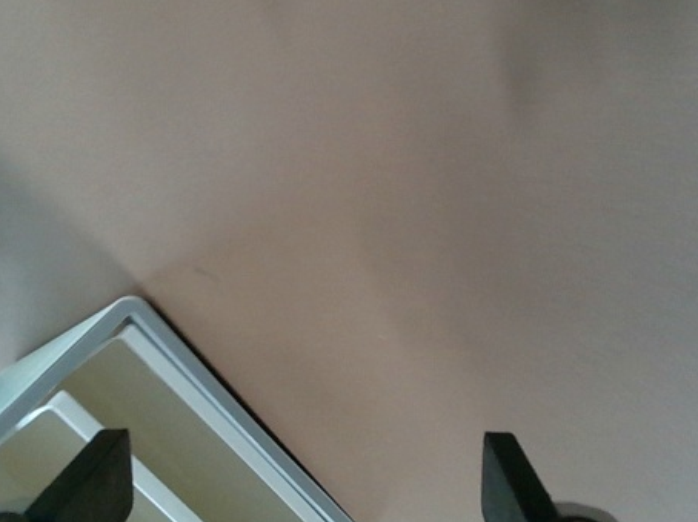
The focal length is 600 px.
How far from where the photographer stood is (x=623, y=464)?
0.292m

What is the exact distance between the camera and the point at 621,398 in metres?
0.266

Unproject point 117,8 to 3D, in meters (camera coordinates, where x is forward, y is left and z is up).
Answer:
(0.268, 0.106, 0.116)

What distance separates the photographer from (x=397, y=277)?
288 millimetres

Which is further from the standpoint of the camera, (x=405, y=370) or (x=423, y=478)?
(x=423, y=478)

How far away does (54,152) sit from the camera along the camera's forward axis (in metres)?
0.369

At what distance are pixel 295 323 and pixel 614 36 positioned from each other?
23.5 cm

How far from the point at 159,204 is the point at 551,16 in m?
0.245

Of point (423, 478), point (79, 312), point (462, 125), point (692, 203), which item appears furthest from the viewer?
point (79, 312)

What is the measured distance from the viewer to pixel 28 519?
0.379ft

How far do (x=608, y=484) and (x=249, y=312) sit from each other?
221 mm

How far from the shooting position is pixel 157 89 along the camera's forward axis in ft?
0.945

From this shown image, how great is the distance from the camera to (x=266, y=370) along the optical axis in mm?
409

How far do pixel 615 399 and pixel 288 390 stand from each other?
21.7 centimetres

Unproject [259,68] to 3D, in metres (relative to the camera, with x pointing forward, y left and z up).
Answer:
(0.250, 0.038, 0.082)

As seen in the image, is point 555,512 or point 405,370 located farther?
point 405,370

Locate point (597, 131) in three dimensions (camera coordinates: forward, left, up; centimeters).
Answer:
(19.8, -8.3, 4.4)

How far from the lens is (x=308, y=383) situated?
39.2cm

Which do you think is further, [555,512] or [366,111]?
[366,111]

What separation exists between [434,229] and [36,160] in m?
0.279

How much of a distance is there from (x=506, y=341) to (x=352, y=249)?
84mm

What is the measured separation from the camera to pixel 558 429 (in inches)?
11.79

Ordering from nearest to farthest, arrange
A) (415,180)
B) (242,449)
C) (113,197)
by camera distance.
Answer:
(415,180), (113,197), (242,449)
